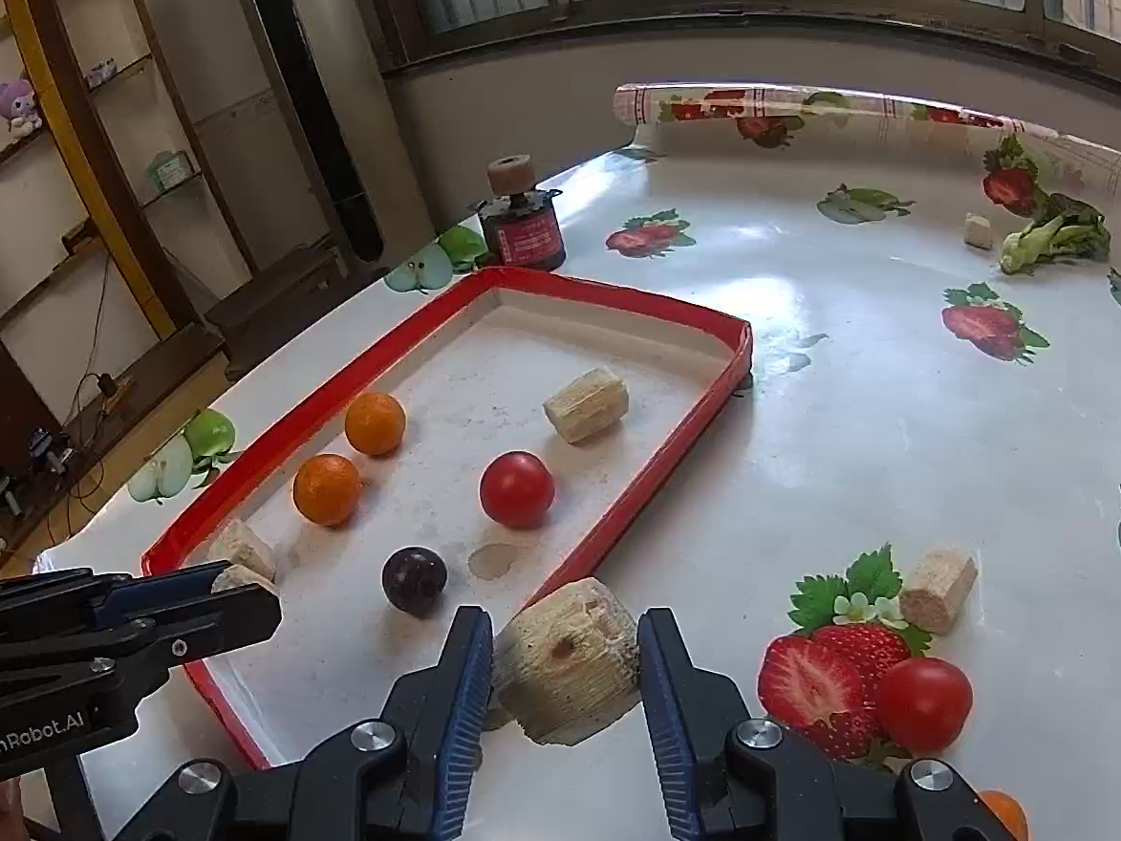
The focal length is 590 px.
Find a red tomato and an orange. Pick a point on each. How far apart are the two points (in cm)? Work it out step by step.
Red tomato: pixel (515, 485), depth ≈ 24.7 cm
Orange: pixel (324, 489), depth ≈ 27.1 cm
Gap in the image plane ≈ 9.6 cm
Depth gap = 27.1 − 24.7 = 2.4 cm
Distance = √(gap in the image plane² + depth gap²) = √(9.6² + 2.4²) = 9.9 cm
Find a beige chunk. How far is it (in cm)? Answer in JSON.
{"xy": [935, 593], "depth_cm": 17.2}
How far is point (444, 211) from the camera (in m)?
2.102
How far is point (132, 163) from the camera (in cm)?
137.6
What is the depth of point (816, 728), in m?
0.174
